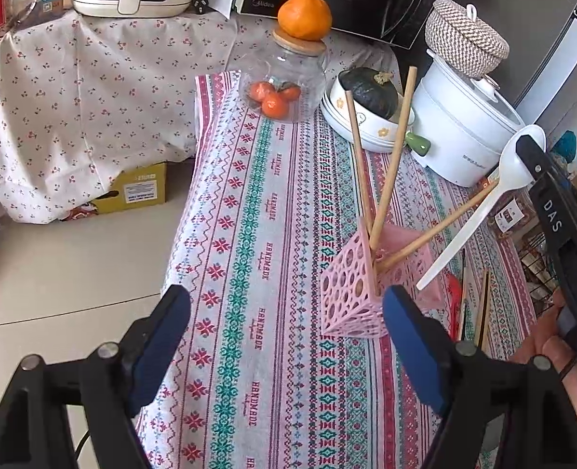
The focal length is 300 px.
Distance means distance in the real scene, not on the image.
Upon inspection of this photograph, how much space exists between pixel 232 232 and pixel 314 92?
0.285 meters

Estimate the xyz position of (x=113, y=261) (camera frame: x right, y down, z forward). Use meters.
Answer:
(-0.361, 0.062, 0.534)

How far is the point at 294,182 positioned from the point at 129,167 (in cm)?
32.4

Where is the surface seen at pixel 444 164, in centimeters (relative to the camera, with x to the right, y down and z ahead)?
(27.8, -12.0, 46.3)

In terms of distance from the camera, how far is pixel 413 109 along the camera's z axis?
472 millimetres

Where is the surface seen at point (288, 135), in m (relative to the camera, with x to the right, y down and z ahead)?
(-0.001, -0.143, 0.415)

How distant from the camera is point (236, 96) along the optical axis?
1.434 ft

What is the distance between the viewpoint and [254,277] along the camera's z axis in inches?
11.20

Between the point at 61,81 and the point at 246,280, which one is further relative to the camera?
the point at 61,81

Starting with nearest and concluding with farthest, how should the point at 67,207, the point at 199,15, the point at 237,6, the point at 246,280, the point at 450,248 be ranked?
the point at 450,248
the point at 246,280
the point at 237,6
the point at 199,15
the point at 67,207

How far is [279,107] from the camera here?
41.3cm

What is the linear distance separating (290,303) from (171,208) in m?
0.468

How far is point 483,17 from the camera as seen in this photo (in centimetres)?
48.8

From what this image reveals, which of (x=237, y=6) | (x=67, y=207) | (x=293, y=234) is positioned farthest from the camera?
(x=67, y=207)

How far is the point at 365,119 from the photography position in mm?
402

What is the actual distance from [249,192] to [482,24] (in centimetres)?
55.9

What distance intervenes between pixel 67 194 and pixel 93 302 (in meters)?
0.212

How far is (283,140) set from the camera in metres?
0.406

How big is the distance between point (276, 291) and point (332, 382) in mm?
104

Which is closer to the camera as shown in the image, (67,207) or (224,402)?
(224,402)

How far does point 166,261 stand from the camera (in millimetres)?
579

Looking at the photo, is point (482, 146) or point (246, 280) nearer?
point (246, 280)

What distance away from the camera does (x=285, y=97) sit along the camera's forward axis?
41.5cm
